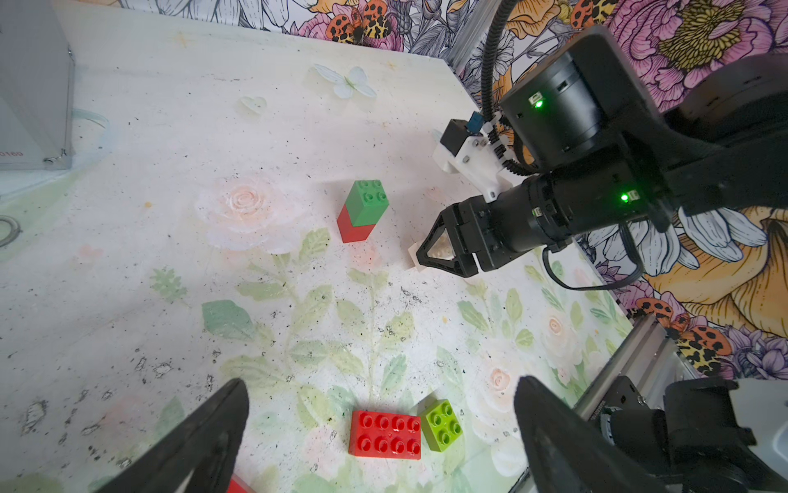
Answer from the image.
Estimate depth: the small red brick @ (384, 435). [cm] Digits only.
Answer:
24.8
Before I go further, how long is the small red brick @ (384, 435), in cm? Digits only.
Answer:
6.6
